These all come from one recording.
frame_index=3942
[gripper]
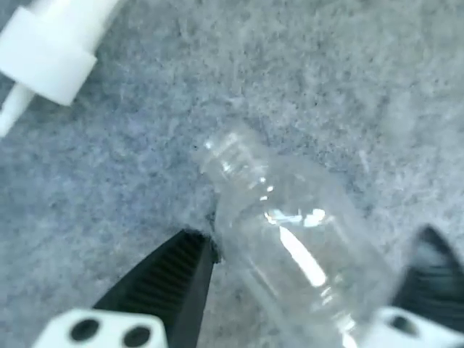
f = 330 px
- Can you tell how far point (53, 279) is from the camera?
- 11.8 cm
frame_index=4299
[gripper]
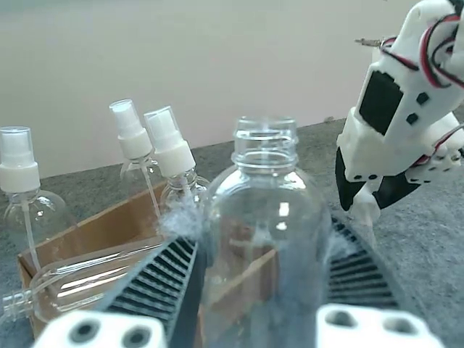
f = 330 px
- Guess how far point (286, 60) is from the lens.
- 43.8 cm
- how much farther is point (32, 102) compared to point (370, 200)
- 17.1 cm
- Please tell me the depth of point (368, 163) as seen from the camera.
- 20.9 cm
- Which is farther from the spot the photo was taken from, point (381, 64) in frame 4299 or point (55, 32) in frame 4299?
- Point (55, 32) in frame 4299
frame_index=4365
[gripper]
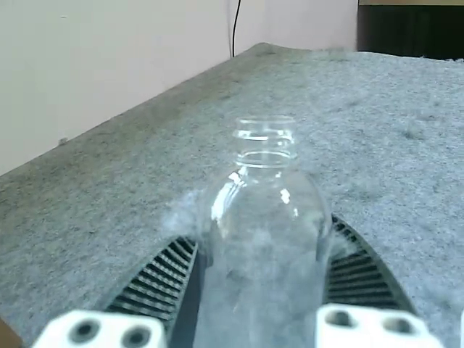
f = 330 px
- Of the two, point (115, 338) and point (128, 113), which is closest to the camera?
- Point (115, 338)
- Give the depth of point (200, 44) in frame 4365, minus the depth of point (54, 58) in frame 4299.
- 22.8 cm
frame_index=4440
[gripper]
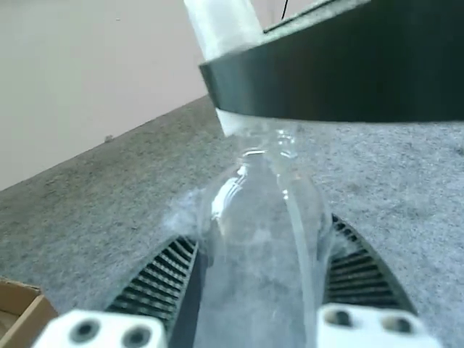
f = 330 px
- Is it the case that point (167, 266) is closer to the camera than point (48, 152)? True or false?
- True
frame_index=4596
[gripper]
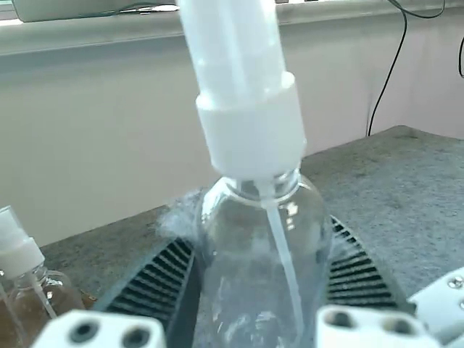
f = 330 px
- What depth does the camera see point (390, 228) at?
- 36.3 cm
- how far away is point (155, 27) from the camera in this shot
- 41.5 cm
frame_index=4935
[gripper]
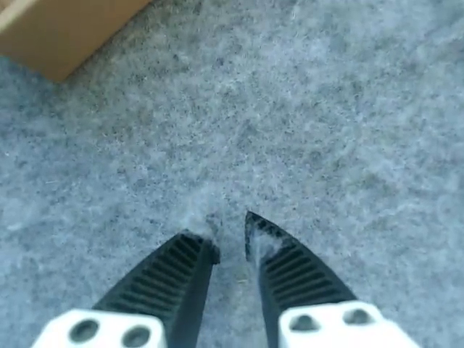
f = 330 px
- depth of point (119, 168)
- 14.0 cm
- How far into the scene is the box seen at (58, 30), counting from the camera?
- 11.5 cm
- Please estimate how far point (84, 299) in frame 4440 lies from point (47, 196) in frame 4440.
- 18.3 cm
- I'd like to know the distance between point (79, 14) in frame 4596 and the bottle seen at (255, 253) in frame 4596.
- 37.1 cm
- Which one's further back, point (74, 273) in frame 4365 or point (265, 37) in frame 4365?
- Point (265, 37) in frame 4365
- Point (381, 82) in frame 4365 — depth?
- 48.6 cm
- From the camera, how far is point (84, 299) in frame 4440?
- 26.0 cm
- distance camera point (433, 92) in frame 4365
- 43.8 cm
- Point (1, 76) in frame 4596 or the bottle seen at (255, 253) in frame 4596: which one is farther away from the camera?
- Point (1, 76) in frame 4596
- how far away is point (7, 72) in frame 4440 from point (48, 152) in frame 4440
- 10.8 cm
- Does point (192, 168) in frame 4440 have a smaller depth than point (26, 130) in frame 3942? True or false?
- False
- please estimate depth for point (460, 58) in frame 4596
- 81.2 cm
